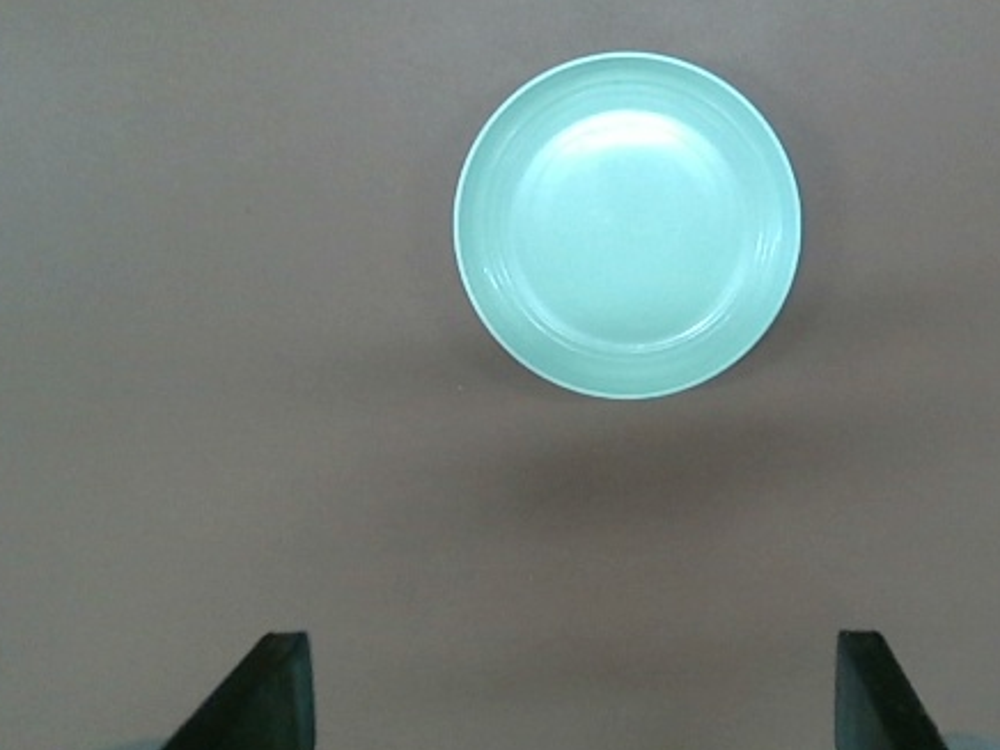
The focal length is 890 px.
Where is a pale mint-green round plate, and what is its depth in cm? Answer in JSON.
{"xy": [629, 200], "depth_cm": 51.9}
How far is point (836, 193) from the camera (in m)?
0.524
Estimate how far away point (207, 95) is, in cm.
51.8
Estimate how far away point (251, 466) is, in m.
0.559
